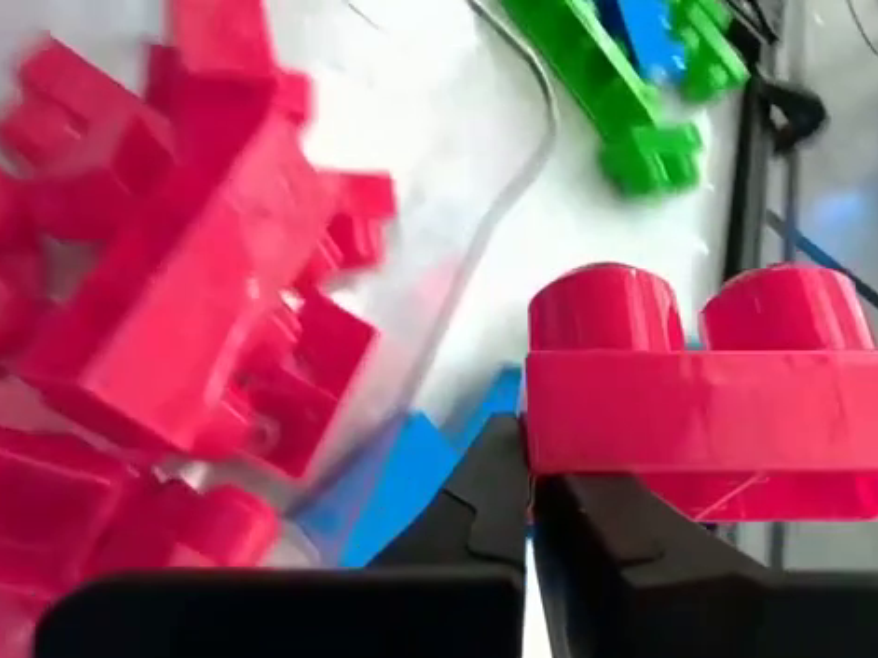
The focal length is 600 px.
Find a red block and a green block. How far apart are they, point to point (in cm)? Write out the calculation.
Red block: at (817, 427), depth ≈ 8.4 cm
Green block: at (603, 77), depth ≈ 36.0 cm
Gap in the image plane ≈ 17.0 cm
Depth gap = 36.0 - 8.4 = 27.6 cm
Distance = sqrt(gap in the image plane^2 + depth gap^2) = sqrt(17.0^2 + 27.6^2) = 32.4 cm
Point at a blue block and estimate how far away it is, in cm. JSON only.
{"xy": [660, 66], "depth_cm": 38.6}
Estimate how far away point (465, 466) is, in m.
0.078
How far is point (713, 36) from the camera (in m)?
0.417
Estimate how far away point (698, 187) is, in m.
0.420
